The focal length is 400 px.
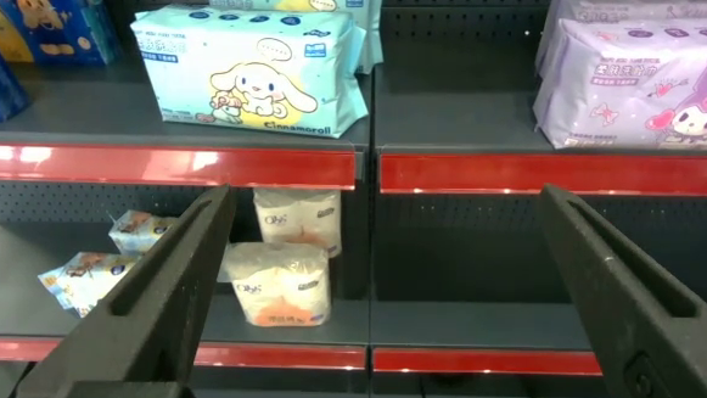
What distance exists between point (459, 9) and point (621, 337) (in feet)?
1.985

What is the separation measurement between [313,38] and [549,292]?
0.661 m

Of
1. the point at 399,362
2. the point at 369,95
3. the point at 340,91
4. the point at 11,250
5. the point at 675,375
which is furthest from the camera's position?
the point at 11,250

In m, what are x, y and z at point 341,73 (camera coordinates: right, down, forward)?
(-0.012, -0.120, 0.388)

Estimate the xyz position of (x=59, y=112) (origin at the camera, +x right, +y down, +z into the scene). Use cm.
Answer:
(-33.8, -9.9, 46.4)

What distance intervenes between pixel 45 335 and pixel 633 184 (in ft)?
3.161

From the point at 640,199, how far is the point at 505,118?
1.853 ft

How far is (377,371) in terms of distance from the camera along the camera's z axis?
2.305 feet

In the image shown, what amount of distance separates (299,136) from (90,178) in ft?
0.760

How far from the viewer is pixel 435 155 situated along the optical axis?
0.407m

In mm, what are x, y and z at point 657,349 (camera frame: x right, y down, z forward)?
(57, 28, 73)

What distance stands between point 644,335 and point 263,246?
0.593 m

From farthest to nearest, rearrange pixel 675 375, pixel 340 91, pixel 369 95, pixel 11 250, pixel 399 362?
pixel 11 250, pixel 399 362, pixel 369 95, pixel 340 91, pixel 675 375

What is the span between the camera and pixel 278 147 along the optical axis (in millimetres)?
407

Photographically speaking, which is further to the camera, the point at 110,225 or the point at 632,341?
the point at 110,225

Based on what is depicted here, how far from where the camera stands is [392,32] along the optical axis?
2.034ft

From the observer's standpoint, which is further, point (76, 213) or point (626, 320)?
point (76, 213)

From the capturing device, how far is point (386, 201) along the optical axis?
0.818 meters

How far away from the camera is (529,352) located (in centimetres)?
68.0

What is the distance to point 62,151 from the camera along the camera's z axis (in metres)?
0.426

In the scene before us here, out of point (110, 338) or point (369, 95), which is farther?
point (369, 95)

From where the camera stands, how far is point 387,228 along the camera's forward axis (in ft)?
2.839

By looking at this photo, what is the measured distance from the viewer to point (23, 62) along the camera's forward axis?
58.9 cm
